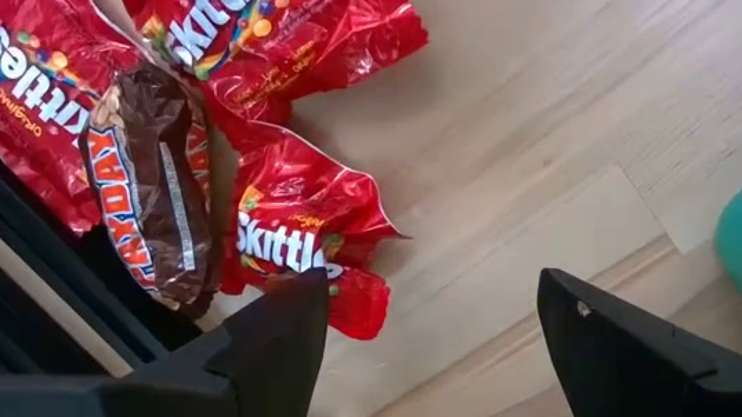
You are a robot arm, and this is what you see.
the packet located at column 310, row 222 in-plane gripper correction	Left 0.039 m, up 0.003 m.
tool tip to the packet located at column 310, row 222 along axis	0.038 m.
